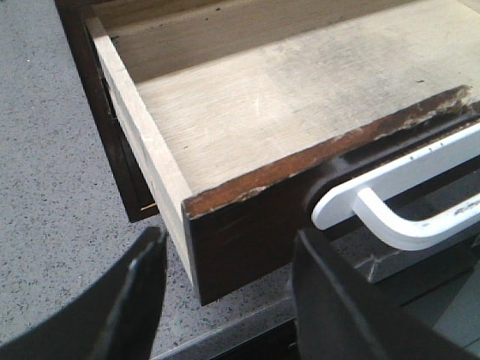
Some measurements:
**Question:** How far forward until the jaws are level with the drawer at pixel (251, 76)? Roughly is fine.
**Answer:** 22 cm.

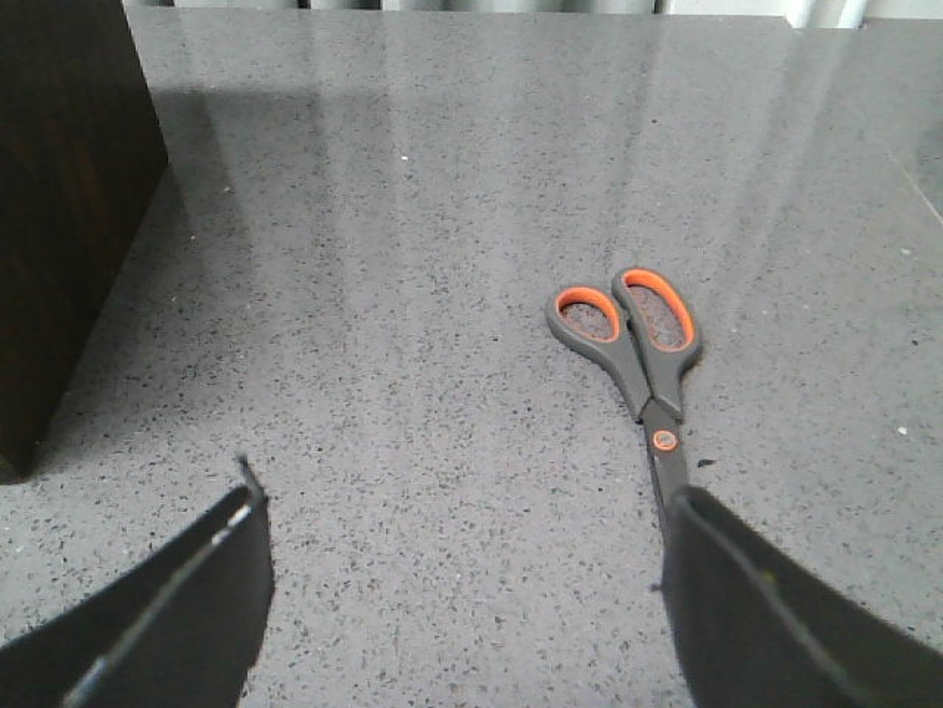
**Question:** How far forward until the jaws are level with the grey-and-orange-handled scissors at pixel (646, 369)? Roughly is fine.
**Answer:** 23 cm.

